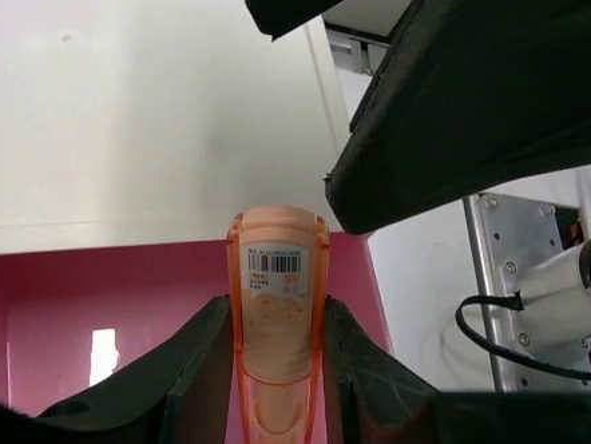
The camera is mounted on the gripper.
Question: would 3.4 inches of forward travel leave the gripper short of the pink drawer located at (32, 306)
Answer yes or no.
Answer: no

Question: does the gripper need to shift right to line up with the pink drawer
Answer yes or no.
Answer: no

